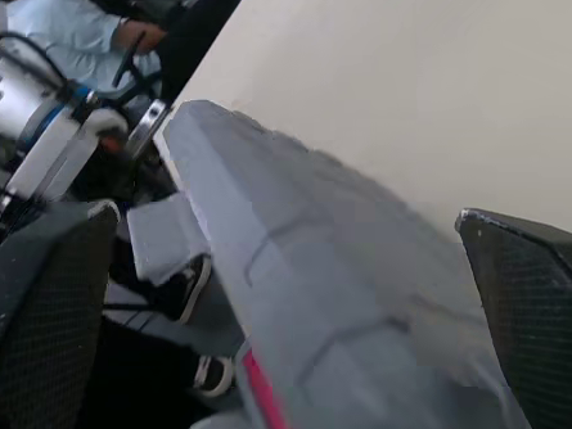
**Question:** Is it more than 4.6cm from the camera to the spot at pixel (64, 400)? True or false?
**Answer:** True.

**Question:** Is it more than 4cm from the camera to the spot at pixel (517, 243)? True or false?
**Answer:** True.

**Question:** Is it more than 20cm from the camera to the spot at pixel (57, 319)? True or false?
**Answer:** False.

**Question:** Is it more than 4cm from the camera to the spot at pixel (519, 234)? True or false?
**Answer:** True.

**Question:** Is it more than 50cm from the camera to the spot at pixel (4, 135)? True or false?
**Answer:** False.

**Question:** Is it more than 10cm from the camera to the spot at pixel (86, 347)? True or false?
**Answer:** False.

